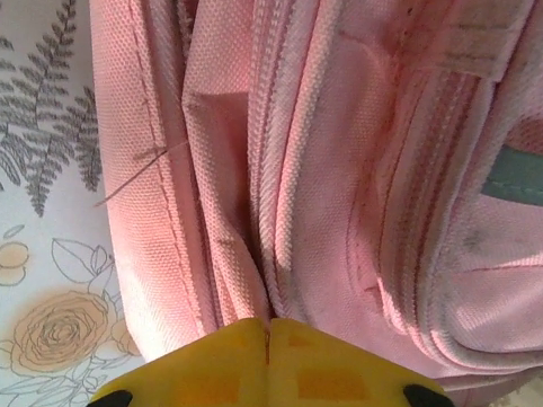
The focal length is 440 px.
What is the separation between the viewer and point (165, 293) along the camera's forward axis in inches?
4.58

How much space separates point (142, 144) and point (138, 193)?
0.013 metres

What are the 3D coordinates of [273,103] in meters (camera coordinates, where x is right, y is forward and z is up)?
(0.000, 0.085, 0.020)

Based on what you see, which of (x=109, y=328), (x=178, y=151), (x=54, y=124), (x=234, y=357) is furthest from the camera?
(x=109, y=328)

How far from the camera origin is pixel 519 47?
7.5cm

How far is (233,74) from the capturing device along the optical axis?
0.297 ft

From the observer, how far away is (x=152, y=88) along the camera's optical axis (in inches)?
3.66

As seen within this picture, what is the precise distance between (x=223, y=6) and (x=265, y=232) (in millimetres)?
48

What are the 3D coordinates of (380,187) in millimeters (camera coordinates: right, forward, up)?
(25, 102, 4)

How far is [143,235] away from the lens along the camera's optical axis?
0.363 feet

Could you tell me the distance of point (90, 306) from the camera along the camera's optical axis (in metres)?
0.178

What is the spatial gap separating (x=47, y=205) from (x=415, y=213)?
0.394 feet

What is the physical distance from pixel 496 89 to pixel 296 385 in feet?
0.201

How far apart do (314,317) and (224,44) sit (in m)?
0.069

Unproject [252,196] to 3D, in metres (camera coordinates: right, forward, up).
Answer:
(-0.004, 0.099, 0.002)

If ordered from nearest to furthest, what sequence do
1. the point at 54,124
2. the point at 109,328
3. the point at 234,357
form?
the point at 234,357, the point at 54,124, the point at 109,328

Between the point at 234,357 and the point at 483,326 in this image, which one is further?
the point at 483,326

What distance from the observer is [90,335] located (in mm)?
185

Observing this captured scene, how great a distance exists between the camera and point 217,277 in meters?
0.111

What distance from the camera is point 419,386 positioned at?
6.6cm

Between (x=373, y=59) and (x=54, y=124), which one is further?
(x=54, y=124)
